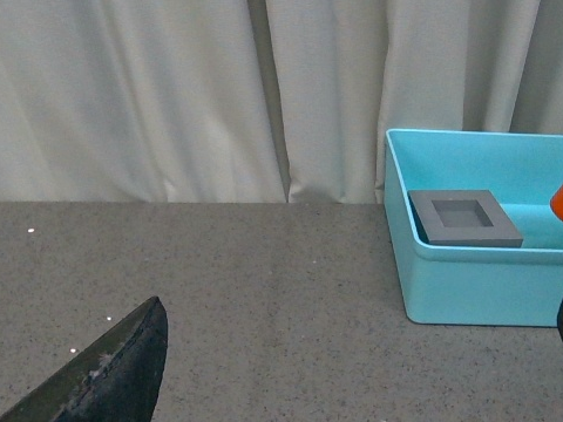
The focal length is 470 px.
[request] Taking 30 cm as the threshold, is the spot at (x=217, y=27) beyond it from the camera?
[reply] yes
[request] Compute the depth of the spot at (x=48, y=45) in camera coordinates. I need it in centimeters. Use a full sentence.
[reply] The distance between the camera and the spot at (x=48, y=45) comes out to 52 cm.
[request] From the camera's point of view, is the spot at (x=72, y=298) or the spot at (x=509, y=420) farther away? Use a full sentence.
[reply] From the camera's viewpoint, the farther of the spot at (x=509, y=420) and the spot at (x=72, y=298) is the spot at (x=72, y=298).
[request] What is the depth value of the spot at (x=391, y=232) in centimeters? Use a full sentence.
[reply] Looking through the camera, the spot at (x=391, y=232) is about 54 cm away.
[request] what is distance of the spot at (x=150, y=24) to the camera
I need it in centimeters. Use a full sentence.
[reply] The depth of the spot at (x=150, y=24) is 52 cm.
